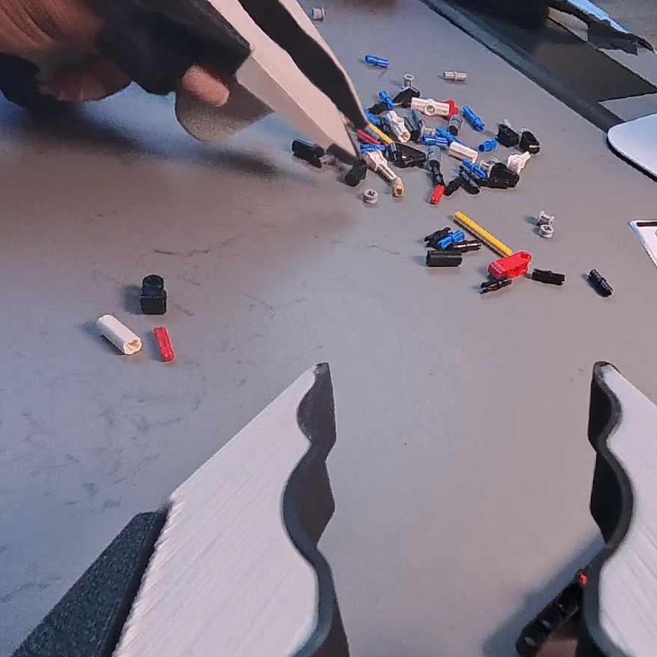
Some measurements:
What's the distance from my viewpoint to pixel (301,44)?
Pixel (301,44) is at a depth of 325 millimetres.
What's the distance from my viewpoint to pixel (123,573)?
Pixel (123,573) is at a depth of 83 millimetres.
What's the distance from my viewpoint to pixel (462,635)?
Pixel (462,635) is at a depth of 163 millimetres.
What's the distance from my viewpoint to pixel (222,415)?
Pixel (222,415) is at a depth of 224 millimetres.
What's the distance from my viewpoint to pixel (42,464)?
Pixel (42,464) is at a depth of 208 millimetres.
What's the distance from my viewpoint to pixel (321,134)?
Pixel (321,134) is at a depth of 305 millimetres.
